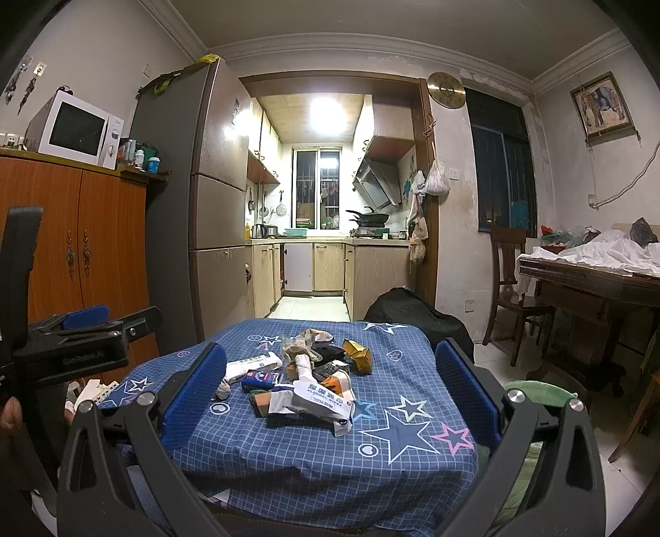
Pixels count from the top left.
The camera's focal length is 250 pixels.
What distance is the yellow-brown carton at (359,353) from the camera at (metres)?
0.506 m

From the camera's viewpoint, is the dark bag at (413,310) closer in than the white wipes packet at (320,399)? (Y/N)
N

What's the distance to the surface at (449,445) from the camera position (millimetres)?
272 mm

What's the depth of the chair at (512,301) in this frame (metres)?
1.477 m

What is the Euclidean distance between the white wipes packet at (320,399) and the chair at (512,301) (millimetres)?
1728 mm

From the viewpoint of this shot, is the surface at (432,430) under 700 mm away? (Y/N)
Y

